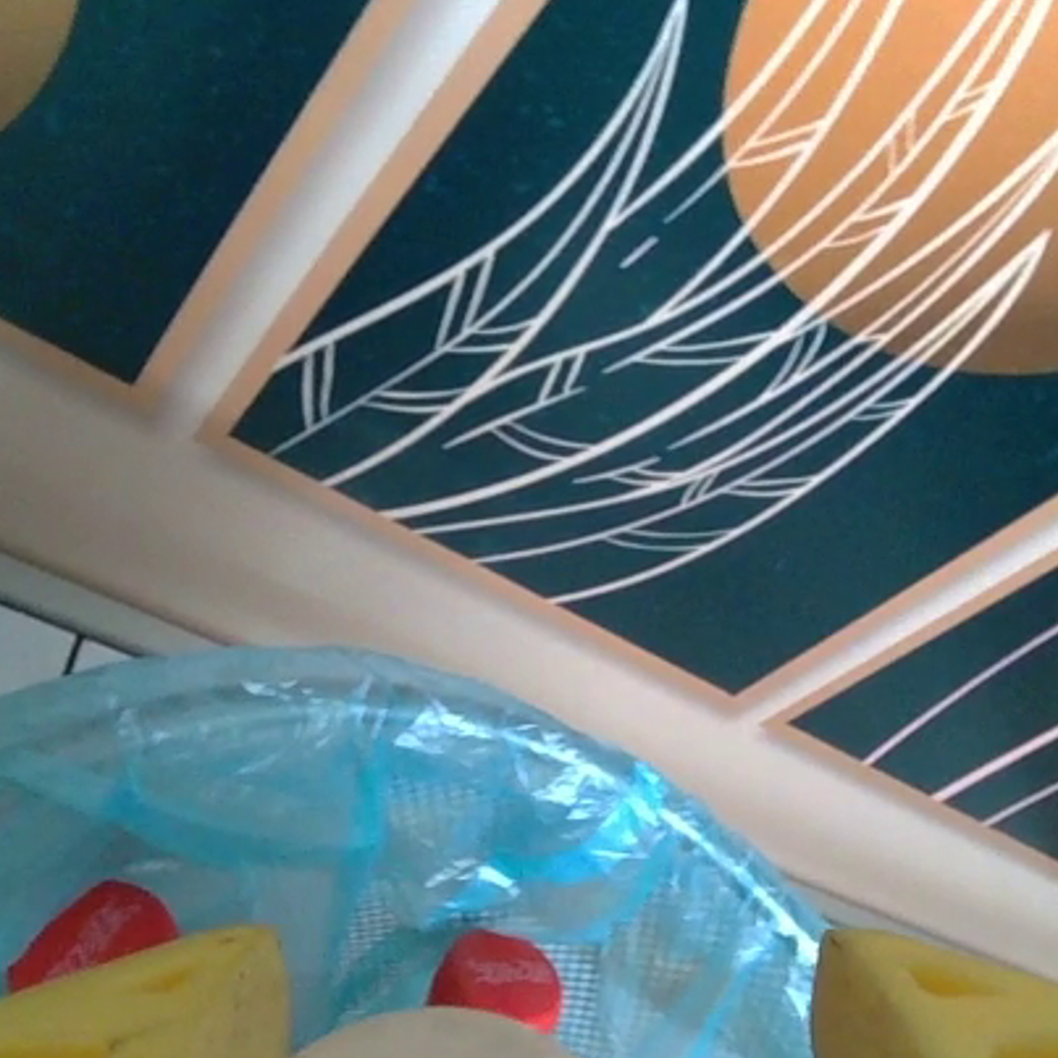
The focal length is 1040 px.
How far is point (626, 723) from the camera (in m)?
0.602
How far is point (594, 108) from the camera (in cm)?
33.4
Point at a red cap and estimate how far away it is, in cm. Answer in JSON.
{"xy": [494, 972], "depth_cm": 23.8}
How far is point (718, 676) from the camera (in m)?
0.568
